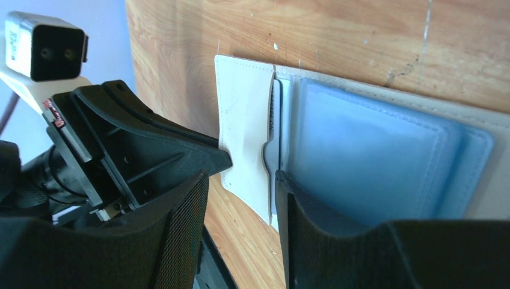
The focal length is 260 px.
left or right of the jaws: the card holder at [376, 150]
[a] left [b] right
[b] right

